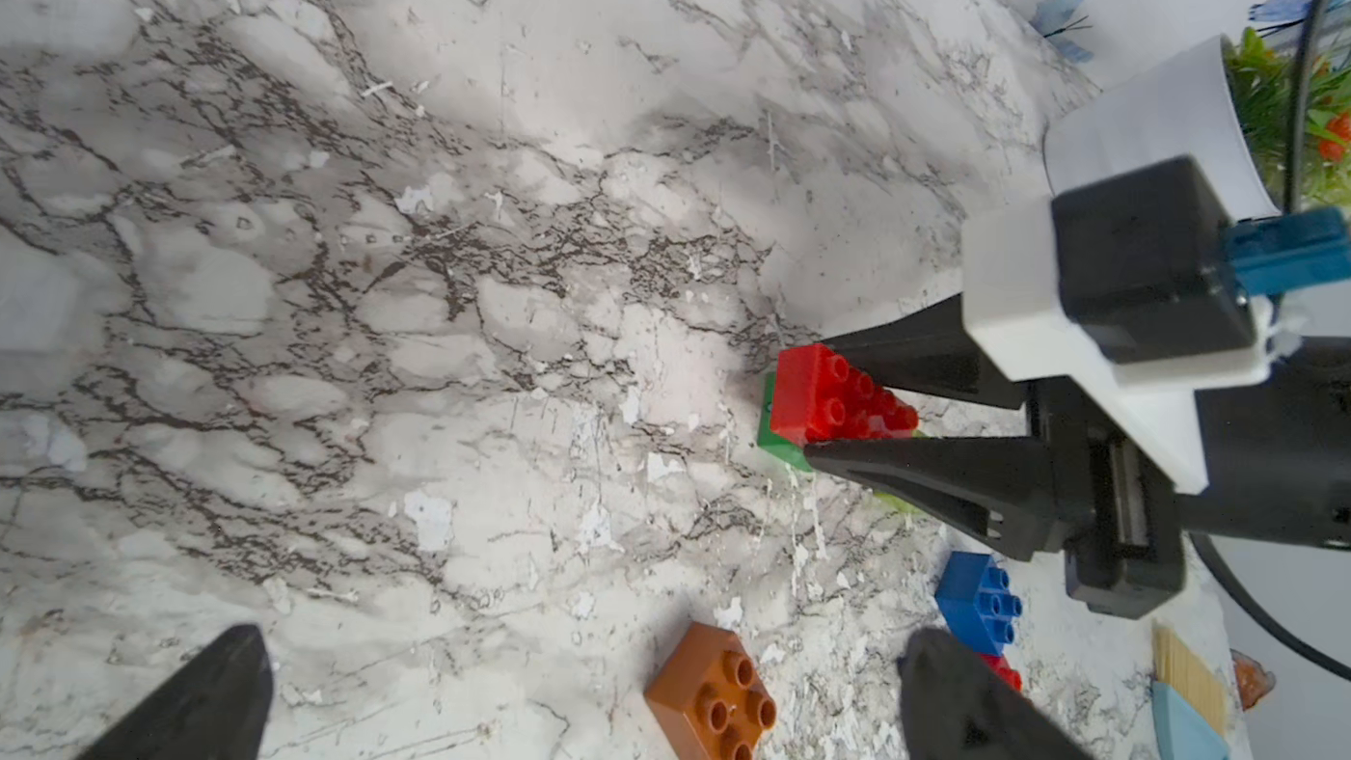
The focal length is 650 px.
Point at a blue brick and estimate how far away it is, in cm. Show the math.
Pixel: (980, 609)
Endpoints: (937, 591), (1020, 613)
Apparent size = sqrt((1020 - 937)^2 + (613 - 591)^2) = 86 px
Physical size: about 4.0 cm
Depth = focal length * physical size / apparent size = 650 * 4.0 / 86 = 30.2 cm
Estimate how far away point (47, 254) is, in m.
0.153
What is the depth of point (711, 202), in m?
0.289
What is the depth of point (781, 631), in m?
0.259
